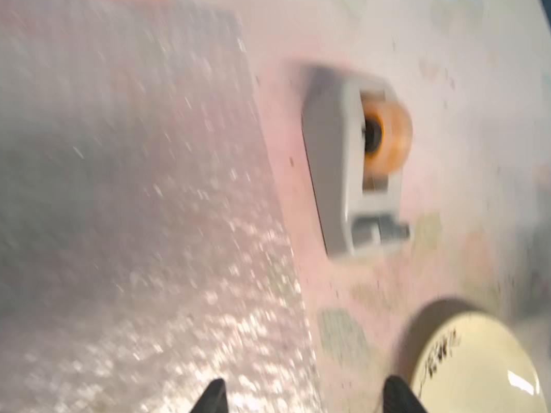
fingertip distance (the bubble wrap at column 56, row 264) (inches)	5.7
